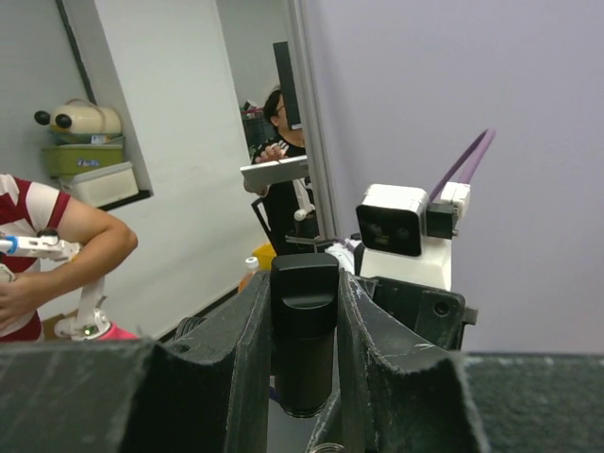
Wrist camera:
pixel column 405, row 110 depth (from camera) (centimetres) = 62.1
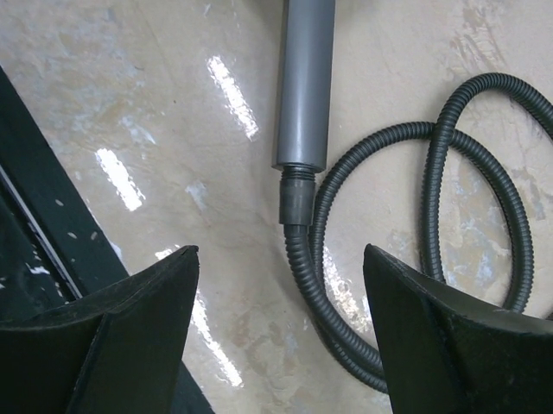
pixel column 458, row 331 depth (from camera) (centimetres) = 6.8
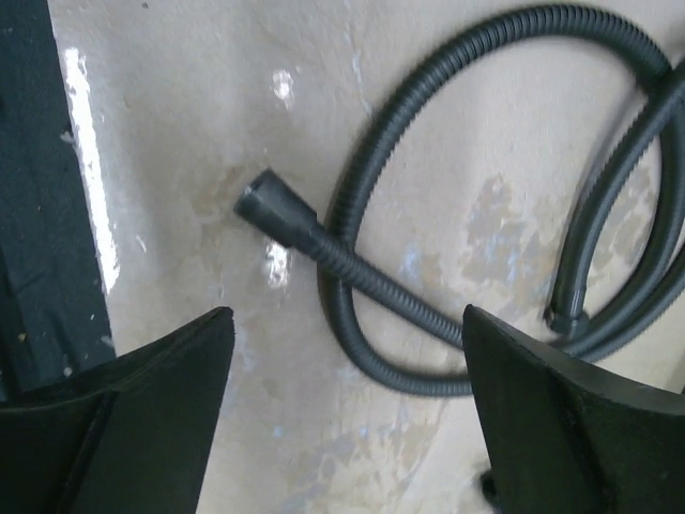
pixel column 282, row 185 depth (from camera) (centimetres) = 16.6
